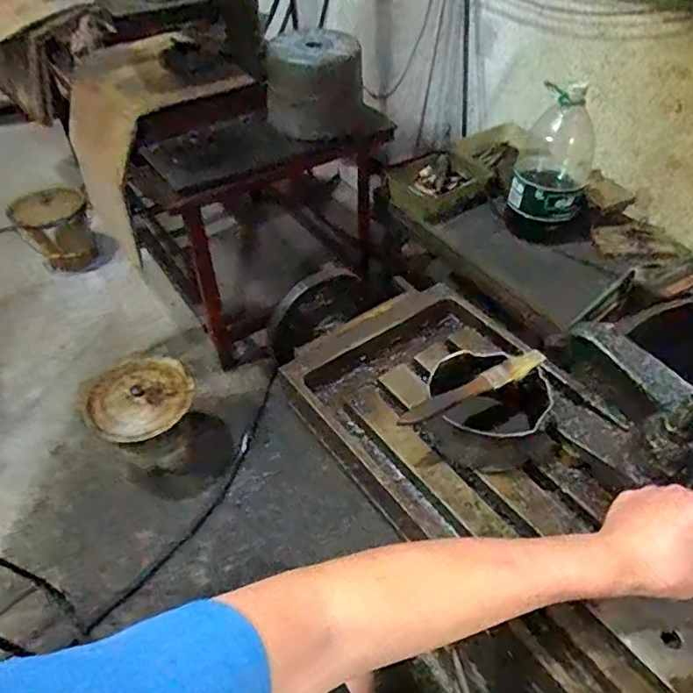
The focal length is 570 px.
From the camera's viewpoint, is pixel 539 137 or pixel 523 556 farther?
pixel 539 137

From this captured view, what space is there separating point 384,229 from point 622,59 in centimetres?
78.6

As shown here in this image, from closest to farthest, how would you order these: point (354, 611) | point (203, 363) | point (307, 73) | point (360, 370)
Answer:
point (354, 611) → point (360, 370) → point (307, 73) → point (203, 363)

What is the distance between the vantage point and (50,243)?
2.030 meters

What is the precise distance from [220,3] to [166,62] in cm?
24.7

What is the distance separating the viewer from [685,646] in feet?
1.330

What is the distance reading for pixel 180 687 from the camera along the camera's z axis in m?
0.239

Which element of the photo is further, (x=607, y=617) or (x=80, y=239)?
(x=80, y=239)

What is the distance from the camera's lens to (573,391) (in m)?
0.597

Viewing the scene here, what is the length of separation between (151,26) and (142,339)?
39.79 inches

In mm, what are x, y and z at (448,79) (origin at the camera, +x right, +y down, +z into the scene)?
(360, -941, 2016)

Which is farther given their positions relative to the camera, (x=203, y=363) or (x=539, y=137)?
(x=203, y=363)

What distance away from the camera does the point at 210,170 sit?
1387mm

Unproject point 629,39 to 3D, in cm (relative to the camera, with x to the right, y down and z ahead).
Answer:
(75.5, -82.0, 152.6)

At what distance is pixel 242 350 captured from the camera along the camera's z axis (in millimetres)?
1822

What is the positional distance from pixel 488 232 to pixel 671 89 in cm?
58.2

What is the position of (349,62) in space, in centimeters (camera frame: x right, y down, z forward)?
(0.7, -65.9, 132.9)

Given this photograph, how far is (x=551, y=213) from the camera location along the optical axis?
1.447m

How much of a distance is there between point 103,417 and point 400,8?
161.0cm

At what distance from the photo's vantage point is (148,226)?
2113mm

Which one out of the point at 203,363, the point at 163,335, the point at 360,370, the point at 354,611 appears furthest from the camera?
the point at 163,335

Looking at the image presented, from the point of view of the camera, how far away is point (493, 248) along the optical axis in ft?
5.251

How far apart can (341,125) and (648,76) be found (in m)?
0.846
